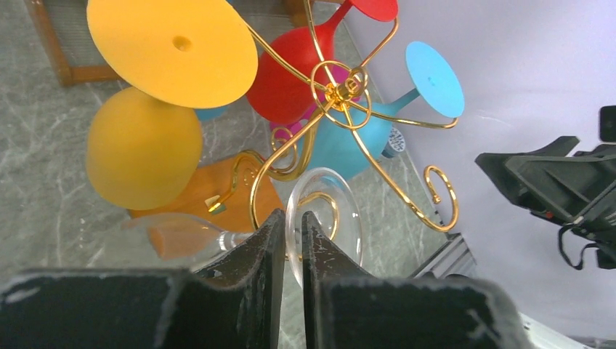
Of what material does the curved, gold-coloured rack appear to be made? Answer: The rack appears to be made of metal.
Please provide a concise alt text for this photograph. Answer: A robotic gripper is positioned near a gold-coloured rack holding clear and colourful stemmed glasses.
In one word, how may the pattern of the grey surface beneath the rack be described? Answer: Mottled
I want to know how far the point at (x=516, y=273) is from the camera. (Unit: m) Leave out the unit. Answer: 0.745
